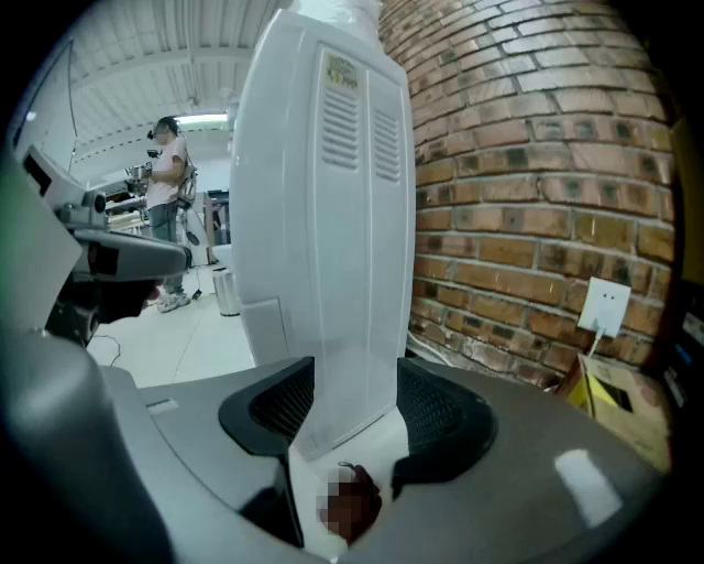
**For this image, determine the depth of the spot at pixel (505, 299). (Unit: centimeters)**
26.8 cm

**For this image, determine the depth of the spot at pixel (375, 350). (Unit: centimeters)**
27.9 cm

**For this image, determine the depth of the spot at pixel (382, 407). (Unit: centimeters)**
34.8 cm

